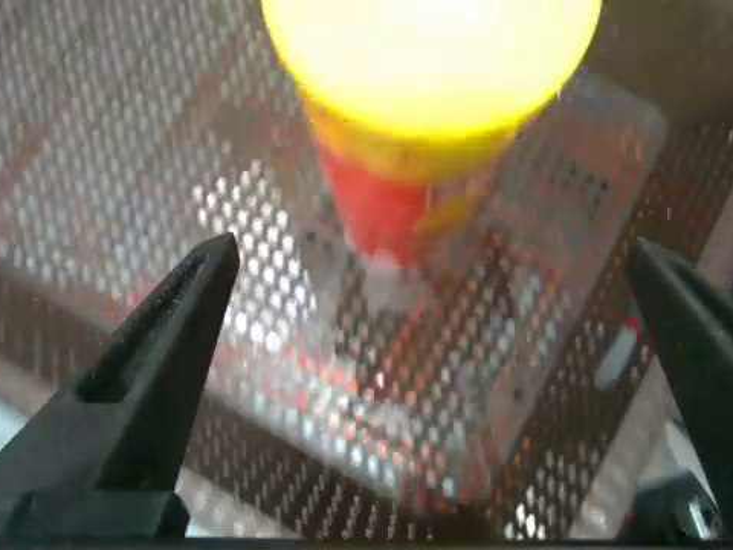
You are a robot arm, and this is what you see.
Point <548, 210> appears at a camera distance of 11.9 inches.
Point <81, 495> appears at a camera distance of 2.6 inches.
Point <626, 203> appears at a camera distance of 11.8 inches.
